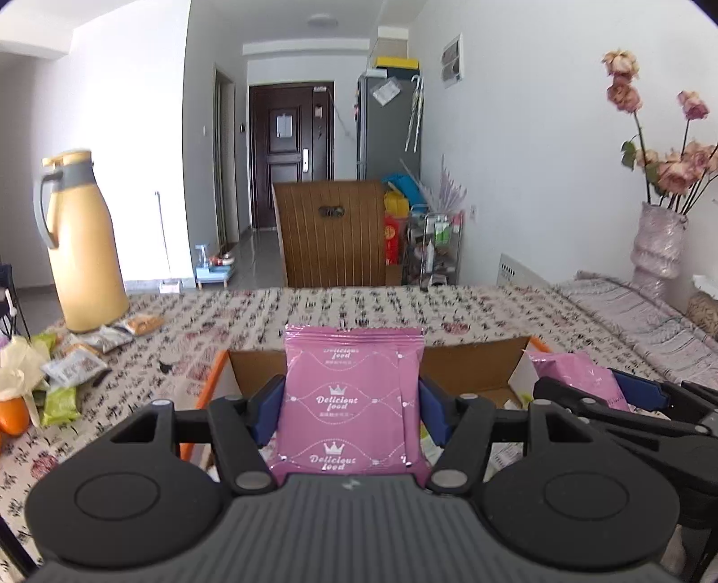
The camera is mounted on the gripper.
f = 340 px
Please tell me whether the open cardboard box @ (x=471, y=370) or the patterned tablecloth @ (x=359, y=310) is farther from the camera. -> the patterned tablecloth
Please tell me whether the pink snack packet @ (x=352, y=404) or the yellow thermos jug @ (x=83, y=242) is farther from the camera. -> the yellow thermos jug
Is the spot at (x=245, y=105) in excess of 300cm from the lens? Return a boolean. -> true
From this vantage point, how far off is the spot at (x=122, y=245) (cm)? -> 238.2cm
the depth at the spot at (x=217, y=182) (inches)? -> 125.7in
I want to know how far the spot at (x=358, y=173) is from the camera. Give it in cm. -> 295.4cm
